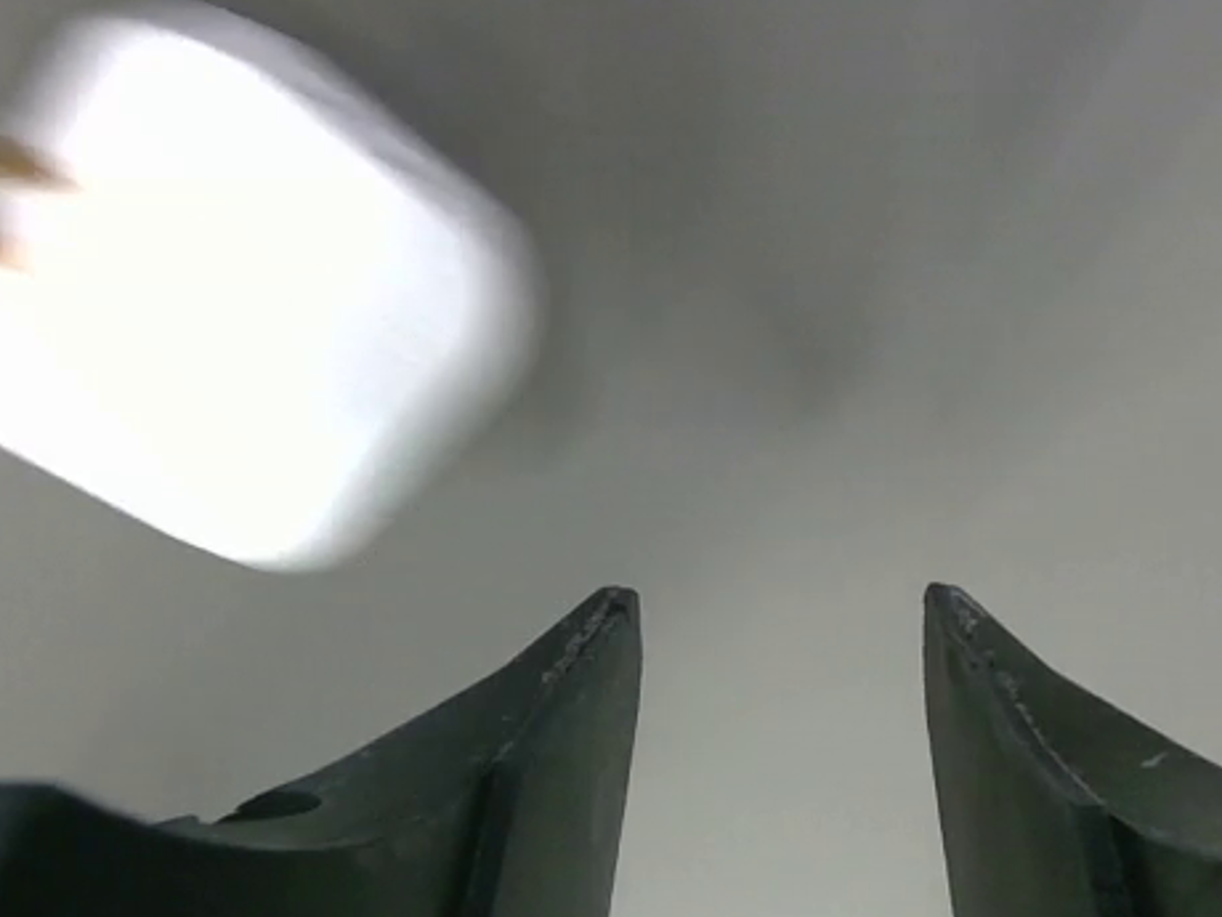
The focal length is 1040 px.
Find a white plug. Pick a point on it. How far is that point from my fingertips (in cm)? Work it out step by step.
Where the fingertips would meet: pixel (777, 611), depth: about 14.9 cm
White plug: pixel (259, 309), depth: about 13.6 cm
Ahead = object depth - fingertip depth = 13.6 - 14.9 = -1.3 cm
Right of the fingertips: about -6.8 cm
Down from the fingertips: about -4.1 cm
Straight-line distance = sqrt(ahead^2 + right^2 + down^2) = sqrt((-1.3)^2 + (-6.8)^2 + (-4.1)^2) = 8.0 cm
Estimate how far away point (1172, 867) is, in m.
0.054
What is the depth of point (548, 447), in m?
0.168
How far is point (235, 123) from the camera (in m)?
0.126
